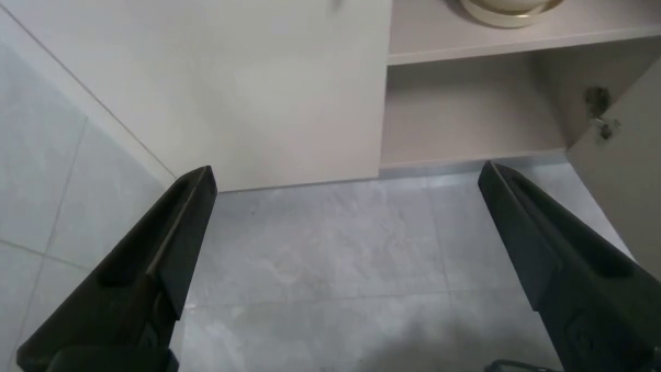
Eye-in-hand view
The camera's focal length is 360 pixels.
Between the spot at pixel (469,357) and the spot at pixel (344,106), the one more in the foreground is the spot at pixel (344,106).
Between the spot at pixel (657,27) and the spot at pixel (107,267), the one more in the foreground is the spot at pixel (107,267).
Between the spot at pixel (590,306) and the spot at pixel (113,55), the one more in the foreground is the spot at pixel (590,306).
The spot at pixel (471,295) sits 71.1 cm from the camera.
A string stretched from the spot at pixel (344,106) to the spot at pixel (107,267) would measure 43.7 cm.
